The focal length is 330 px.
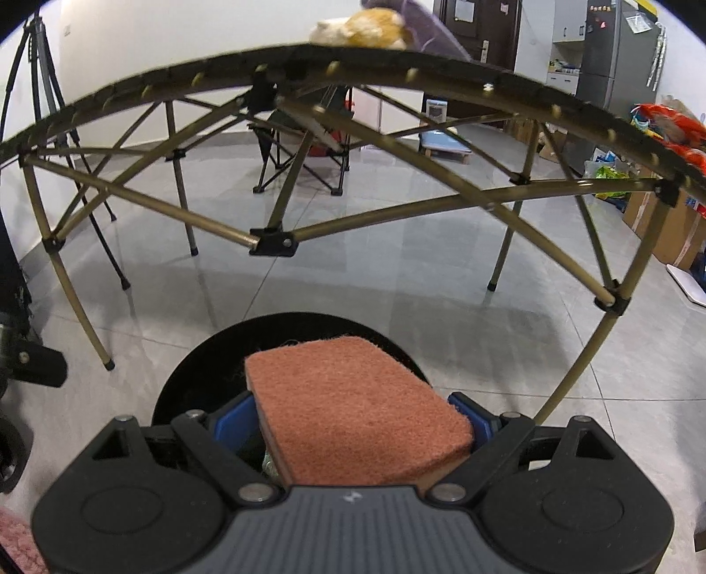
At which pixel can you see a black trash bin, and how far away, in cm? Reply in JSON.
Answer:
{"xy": [193, 375], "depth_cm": 25.7}

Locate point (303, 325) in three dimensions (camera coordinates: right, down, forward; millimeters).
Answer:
(-47, 5, 301)

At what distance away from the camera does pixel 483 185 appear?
1419mm

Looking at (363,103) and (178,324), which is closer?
(178,324)

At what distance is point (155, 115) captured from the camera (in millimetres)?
1559

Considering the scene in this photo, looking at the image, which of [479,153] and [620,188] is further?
[479,153]

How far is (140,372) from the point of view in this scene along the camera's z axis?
54.2cm

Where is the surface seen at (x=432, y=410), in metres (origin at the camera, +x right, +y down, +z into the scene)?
(0.027, 0.031, 0.107)

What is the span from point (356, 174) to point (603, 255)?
120.9 centimetres

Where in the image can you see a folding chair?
(293, 123)

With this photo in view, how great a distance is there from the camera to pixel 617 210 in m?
1.608

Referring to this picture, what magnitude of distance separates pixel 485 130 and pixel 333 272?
332.7 cm

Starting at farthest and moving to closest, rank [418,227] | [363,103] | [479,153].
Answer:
[363,103] → [418,227] → [479,153]

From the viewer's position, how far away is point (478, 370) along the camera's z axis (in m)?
0.603

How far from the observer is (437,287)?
0.784 m

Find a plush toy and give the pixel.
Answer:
(366, 26)

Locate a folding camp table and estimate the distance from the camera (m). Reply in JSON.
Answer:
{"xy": [274, 240], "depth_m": 0.310}

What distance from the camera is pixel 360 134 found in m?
0.224

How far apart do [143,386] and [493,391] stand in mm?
664

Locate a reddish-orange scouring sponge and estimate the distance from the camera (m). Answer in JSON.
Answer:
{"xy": [353, 405], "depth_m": 0.111}

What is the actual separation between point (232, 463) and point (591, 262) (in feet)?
4.343

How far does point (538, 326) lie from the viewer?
2.315 ft
